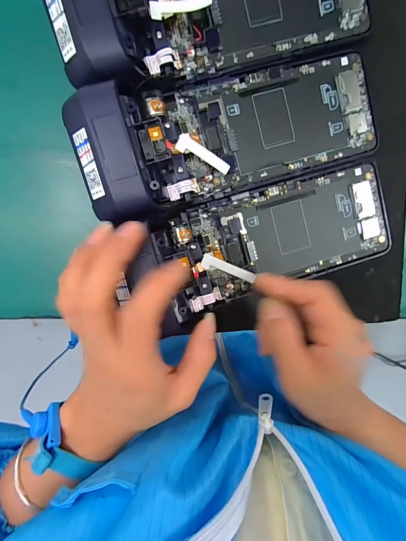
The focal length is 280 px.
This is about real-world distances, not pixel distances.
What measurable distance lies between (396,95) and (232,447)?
297mm

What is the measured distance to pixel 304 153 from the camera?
0.217m

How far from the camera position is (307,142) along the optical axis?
21.6 cm

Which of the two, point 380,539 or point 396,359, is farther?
point 396,359

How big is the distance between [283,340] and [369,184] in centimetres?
14.6

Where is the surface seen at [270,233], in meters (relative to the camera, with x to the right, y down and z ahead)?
(0.054, -0.029, 0.223)

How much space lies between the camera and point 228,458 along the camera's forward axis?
0.173 meters

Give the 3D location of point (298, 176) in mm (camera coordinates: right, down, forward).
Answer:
(76, -75, 220)

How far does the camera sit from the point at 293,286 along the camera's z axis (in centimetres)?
18.5

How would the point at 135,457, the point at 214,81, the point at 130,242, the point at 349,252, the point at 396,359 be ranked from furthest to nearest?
the point at 396,359, the point at 349,252, the point at 214,81, the point at 135,457, the point at 130,242

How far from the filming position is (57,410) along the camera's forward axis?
20.4cm

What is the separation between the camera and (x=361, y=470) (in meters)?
0.170

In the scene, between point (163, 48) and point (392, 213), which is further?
point (392, 213)

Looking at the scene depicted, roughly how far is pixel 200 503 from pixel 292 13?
32.3 centimetres

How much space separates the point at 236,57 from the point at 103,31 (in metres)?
0.095

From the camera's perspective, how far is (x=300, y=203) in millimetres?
222

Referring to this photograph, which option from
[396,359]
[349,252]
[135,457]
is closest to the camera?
[135,457]

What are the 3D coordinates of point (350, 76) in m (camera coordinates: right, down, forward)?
(0.113, -0.149, 0.213)

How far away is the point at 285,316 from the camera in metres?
0.187

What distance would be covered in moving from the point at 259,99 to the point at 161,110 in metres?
0.077

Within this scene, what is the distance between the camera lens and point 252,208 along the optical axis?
21.8cm

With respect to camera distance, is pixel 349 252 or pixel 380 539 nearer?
pixel 380 539

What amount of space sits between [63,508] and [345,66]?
0.352m
